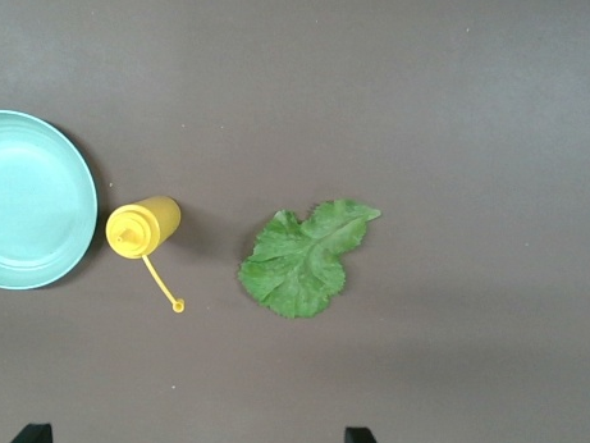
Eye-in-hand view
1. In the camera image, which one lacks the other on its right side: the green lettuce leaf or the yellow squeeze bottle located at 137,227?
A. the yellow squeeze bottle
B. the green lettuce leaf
B
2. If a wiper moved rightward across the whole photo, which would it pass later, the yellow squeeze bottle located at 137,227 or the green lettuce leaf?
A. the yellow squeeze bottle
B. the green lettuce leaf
B
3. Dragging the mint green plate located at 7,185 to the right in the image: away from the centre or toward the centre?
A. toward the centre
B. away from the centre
A
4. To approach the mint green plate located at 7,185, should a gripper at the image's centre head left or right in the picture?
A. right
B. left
B
